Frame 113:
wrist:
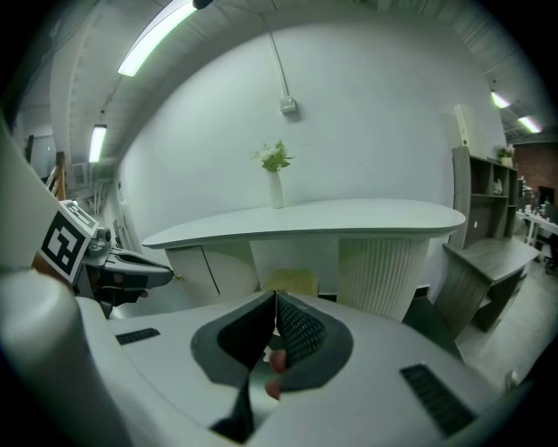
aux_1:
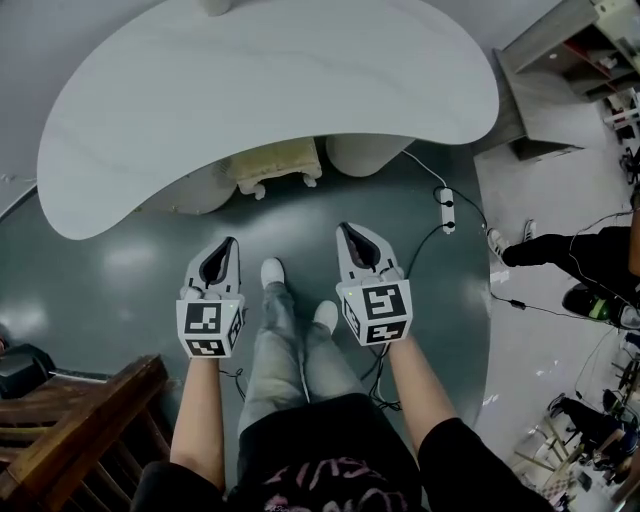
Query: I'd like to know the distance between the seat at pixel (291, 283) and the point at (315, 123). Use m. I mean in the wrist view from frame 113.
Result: Around 0.809 m.
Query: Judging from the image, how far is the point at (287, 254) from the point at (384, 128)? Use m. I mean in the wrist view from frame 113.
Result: Around 0.926 m.
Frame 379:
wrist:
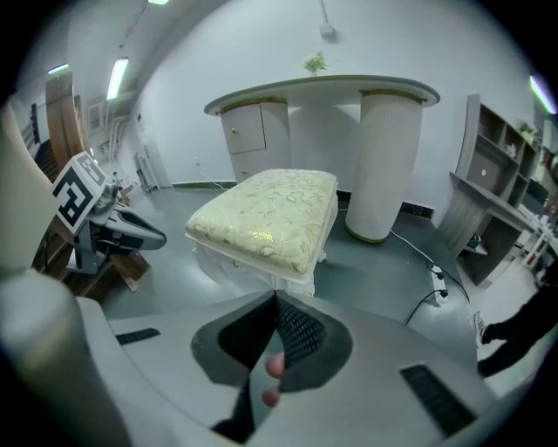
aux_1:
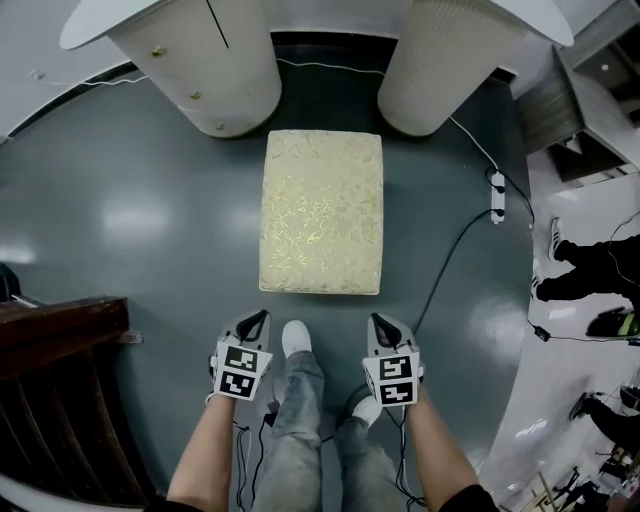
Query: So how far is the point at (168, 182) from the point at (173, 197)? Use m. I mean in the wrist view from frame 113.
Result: Around 0.178 m.
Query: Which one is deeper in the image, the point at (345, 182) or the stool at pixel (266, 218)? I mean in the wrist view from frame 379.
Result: The point at (345, 182).
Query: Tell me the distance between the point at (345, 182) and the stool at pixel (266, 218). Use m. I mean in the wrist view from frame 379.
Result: Around 0.982 m.
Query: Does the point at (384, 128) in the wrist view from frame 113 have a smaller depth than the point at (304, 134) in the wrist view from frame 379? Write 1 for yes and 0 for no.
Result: 1
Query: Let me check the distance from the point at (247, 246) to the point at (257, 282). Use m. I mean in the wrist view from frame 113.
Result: Around 0.214 m.
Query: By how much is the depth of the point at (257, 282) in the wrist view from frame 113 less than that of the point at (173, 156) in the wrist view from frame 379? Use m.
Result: 0.890 m.
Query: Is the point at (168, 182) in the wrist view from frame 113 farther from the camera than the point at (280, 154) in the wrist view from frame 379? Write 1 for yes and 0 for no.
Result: 1
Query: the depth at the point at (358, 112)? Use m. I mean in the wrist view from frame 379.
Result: Around 0.623 m.
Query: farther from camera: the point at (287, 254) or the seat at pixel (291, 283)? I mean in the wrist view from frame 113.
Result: The point at (287, 254).
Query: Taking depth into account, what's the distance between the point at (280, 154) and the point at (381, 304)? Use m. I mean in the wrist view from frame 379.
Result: Around 0.837 m.
